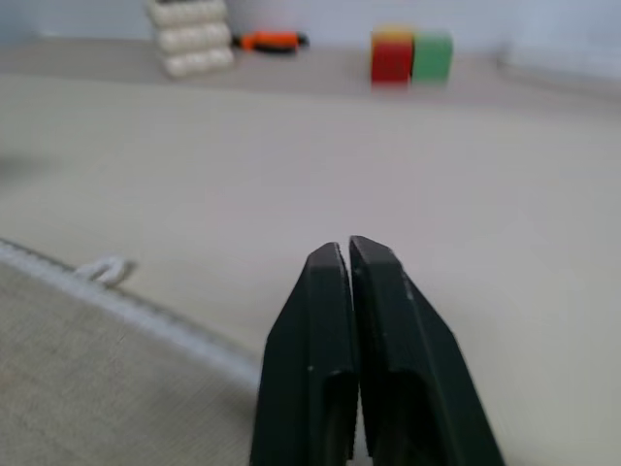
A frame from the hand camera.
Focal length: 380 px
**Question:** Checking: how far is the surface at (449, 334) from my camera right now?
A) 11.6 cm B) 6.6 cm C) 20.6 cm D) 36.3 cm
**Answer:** B) 6.6 cm

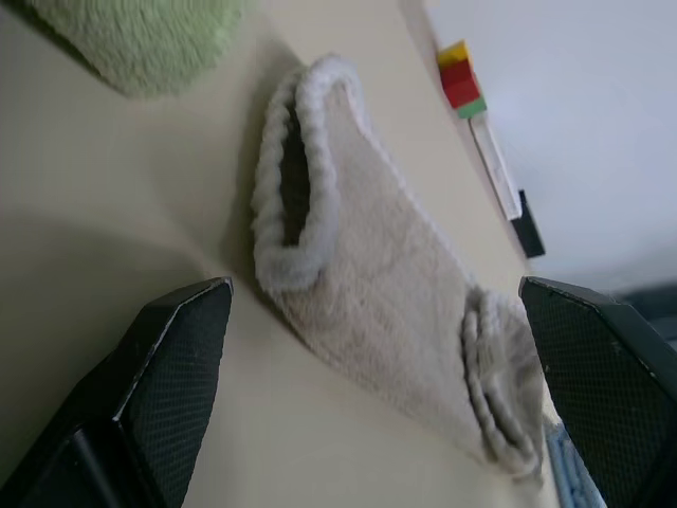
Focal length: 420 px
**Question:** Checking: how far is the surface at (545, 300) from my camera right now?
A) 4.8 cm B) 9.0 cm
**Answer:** B) 9.0 cm

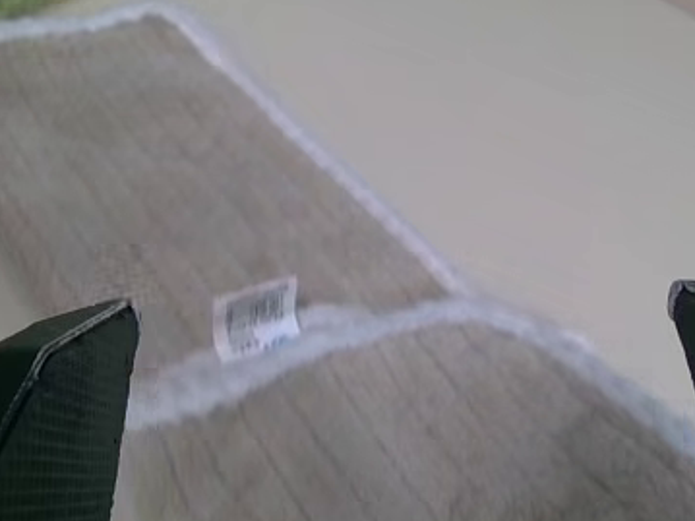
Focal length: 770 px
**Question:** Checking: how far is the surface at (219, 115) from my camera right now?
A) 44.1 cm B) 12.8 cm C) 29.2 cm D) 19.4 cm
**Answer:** C) 29.2 cm

